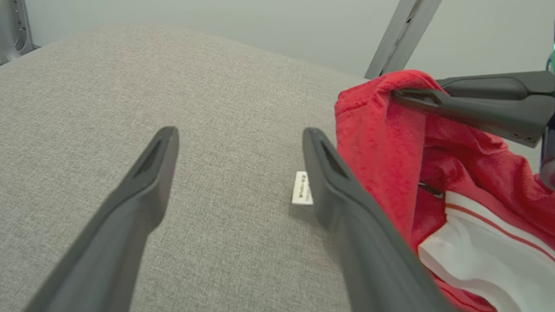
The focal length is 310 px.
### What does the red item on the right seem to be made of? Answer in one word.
fabric

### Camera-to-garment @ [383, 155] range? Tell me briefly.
Estimated at 21.8 cm.

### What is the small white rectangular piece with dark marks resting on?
the grey speckled surface

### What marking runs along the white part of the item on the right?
a thin red stripe

